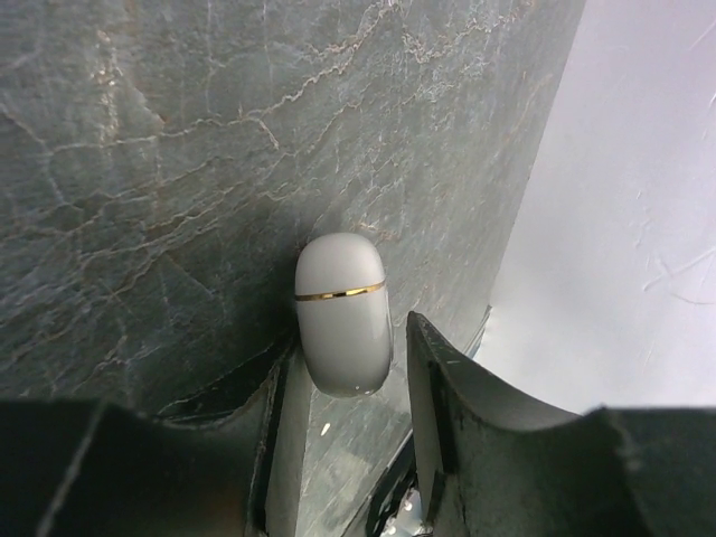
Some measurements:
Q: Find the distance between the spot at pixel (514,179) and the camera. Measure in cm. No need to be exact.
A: 46cm.
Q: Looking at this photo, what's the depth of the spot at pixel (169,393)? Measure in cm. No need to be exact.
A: 10cm.
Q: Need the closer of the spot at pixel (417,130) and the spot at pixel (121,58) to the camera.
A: The spot at pixel (121,58).
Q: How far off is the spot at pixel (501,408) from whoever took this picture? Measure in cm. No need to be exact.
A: 8cm.
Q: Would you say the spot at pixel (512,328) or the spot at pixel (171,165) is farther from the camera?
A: The spot at pixel (512,328).
